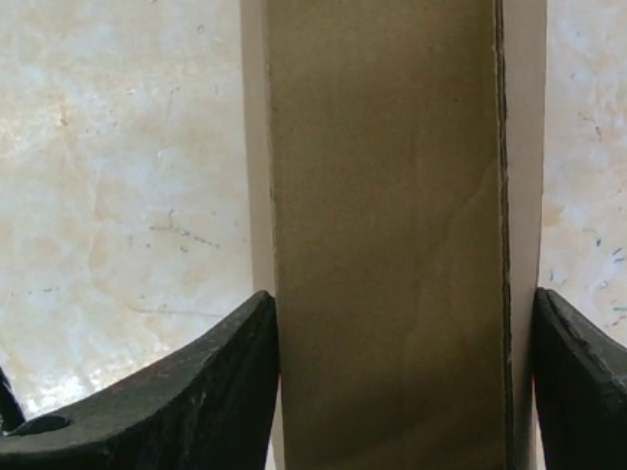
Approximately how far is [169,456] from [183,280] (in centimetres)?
24.2

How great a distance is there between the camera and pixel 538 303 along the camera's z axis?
129 millimetres

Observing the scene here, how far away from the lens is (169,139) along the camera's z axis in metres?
0.30

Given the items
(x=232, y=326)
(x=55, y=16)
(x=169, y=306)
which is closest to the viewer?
(x=232, y=326)

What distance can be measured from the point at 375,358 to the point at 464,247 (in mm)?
31

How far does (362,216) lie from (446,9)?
45 mm

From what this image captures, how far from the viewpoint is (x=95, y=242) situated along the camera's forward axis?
12.17 inches

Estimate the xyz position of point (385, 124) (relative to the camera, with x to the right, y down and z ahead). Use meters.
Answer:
(0.015, -0.022, 0.125)

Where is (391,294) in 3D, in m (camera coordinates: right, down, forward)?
(0.017, 0.013, 0.133)

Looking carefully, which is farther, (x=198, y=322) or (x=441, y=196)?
(x=198, y=322)

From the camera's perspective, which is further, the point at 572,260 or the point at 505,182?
the point at 572,260

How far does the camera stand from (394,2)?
0.12 metres

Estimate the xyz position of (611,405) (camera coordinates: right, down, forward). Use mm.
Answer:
(40, 23, 79)

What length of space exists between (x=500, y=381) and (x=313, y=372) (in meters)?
0.04

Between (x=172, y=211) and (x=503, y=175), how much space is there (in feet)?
0.69

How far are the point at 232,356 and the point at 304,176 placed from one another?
40 mm

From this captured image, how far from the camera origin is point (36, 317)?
1.025 ft

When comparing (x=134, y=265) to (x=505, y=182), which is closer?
(x=505, y=182)

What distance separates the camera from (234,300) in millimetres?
319

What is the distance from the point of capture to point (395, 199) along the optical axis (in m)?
0.13

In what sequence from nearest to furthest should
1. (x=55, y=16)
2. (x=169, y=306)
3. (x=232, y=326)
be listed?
(x=232, y=326)
(x=55, y=16)
(x=169, y=306)

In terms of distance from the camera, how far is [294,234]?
13.2 cm

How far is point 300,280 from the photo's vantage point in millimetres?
134
